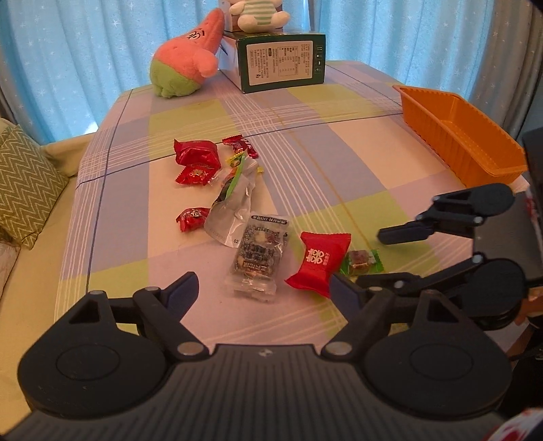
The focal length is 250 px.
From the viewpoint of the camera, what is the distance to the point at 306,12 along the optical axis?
0.602 meters

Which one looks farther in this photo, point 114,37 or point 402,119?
point 114,37

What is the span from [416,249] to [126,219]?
0.338m

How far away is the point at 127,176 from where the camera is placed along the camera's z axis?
0.333 metres

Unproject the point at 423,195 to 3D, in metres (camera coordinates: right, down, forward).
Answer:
(0.213, -0.025, 0.294)

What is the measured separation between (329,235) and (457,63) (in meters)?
1.080

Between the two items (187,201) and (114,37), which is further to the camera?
(114,37)

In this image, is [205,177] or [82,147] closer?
[205,177]

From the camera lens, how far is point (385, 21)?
0.644 meters

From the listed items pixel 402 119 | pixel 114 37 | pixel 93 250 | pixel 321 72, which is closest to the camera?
pixel 93 250

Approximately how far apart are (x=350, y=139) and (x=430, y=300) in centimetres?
34.6

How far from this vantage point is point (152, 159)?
1.166 feet

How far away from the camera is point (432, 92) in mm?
406

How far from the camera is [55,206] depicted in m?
0.767

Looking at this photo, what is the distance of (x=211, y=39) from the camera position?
1.596ft

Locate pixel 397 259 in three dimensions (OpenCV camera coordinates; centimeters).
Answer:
(13.6, 4.6, 23.4)

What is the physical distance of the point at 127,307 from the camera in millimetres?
83

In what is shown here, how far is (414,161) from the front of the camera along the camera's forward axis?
1.126ft

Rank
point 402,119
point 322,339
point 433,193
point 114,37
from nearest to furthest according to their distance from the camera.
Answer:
point 322,339
point 433,193
point 402,119
point 114,37

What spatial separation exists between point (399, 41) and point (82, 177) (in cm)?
105.1

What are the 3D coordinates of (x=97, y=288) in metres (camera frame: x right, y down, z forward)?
(-0.176, 0.078, 0.217)

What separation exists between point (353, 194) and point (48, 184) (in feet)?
3.545

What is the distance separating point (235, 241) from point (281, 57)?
42.4 centimetres
